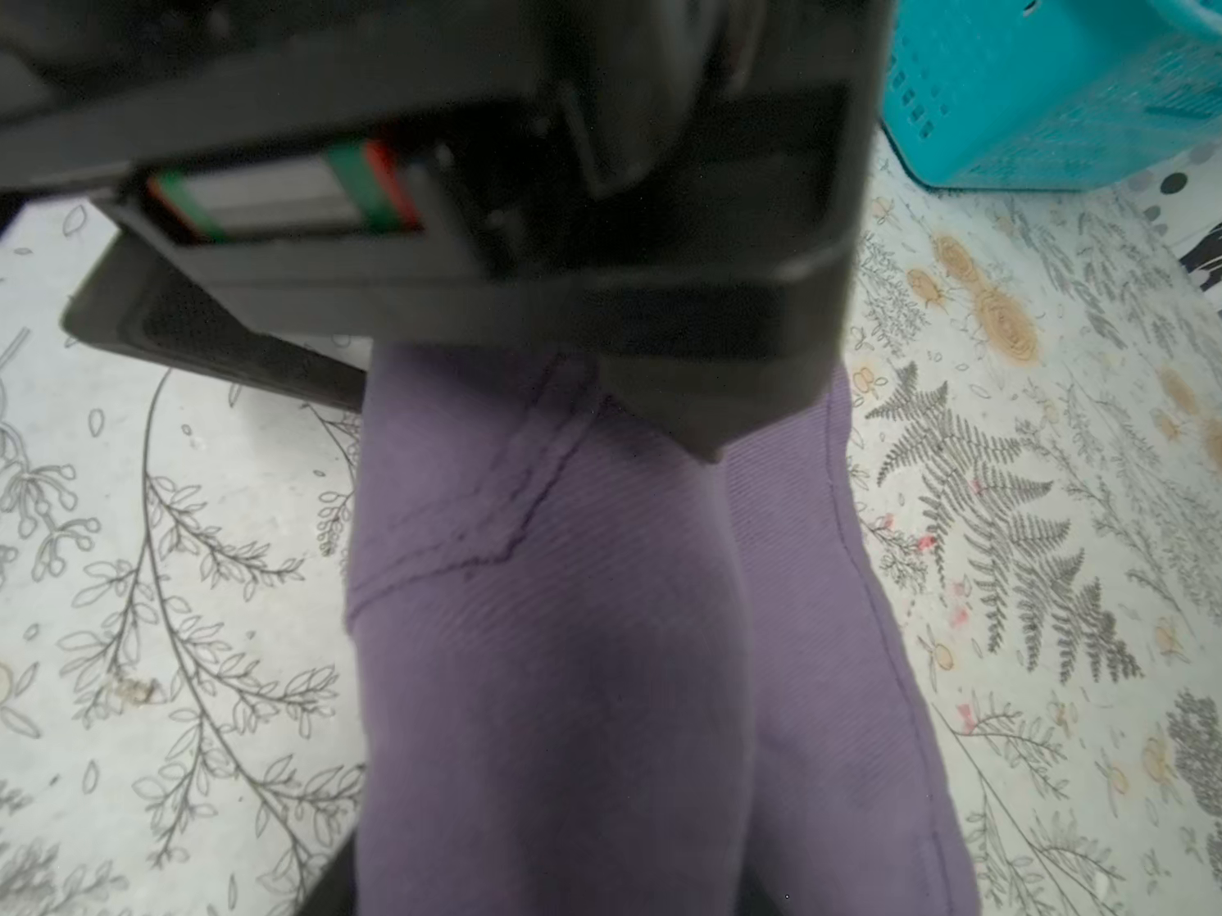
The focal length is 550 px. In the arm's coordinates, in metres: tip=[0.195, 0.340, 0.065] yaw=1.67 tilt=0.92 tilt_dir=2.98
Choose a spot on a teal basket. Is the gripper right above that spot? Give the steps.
Teal basket: at (1033, 93)
Going straight down, the gripper lands at: (473, 787)
Error right in the picture ≈ 0.220 m
Error up in the picture ≈ 0.259 m
Picture right, in the arm's axes = (cos(yaw), sin(yaw)) = (cos(1.67), sin(1.67)) = (-0.099, 0.995)
Picture up, in the arm's axes = (-sin(yaw), cos(yaw)) = (-0.995, -0.099)
Move = error right × picture right + error up × picture up = 0.220 × (-0.099, 0.995) + 0.259 × (-0.995, -0.099) = (-0.279, 0.193) m
New position = tip + move = (0.195, 0.340) + (-0.279, 0.193) = (-0.084, 0.533) m
Length of the move = √((-0.279)² + 0.193²) = 0.339 m
Lined up (within 0.02 m)? 0.339 ≥ 0.02, so no
